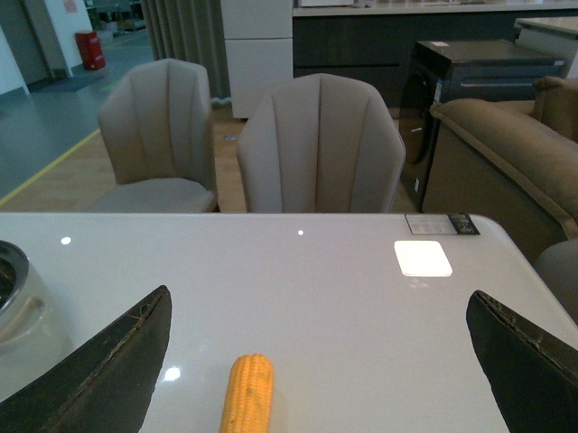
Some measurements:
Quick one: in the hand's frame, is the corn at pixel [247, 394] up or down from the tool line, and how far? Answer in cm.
It's 27.2 cm down.
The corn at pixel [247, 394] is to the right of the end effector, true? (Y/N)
N
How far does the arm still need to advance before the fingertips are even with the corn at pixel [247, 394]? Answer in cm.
About 15.5 cm along the axis.
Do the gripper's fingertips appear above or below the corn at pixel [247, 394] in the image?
In the image, the gripper's fingertips are above the corn at pixel [247, 394].
